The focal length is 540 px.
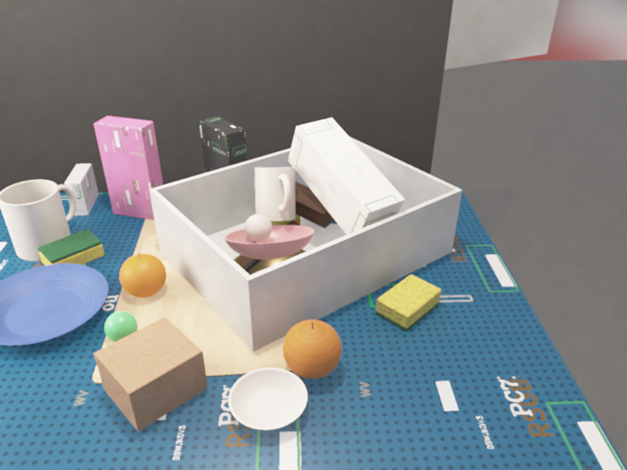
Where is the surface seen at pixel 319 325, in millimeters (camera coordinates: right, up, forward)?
(7, -112, 676)

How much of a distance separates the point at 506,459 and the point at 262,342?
1.075ft

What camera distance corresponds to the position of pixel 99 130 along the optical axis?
94.8 centimetres

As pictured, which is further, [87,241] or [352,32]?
[352,32]

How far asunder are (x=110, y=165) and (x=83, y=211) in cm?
11.9

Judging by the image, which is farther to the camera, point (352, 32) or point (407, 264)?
point (352, 32)

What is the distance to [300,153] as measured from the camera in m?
0.867

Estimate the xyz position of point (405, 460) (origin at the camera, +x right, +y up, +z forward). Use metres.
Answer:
(0.101, -0.247, 0.594)

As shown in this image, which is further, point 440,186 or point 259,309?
point 440,186

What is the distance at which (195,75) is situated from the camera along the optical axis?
4.176 ft

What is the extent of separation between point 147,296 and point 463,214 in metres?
0.603

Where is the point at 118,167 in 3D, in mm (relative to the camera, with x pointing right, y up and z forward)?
(-350, 122, 978)

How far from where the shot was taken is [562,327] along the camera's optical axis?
2.038 m

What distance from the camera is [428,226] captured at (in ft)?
2.813

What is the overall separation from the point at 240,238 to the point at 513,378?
0.440m

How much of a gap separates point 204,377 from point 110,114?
87.6cm

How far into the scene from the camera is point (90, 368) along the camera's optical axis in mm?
707

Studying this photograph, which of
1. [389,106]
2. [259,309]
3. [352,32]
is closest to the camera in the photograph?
[259,309]

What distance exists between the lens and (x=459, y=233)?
0.991 meters

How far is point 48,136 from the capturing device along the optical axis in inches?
52.62

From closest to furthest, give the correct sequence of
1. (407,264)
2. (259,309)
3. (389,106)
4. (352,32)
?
(259,309) → (407,264) → (352,32) → (389,106)

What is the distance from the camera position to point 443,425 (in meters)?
0.634

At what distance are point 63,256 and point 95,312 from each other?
0.528 feet
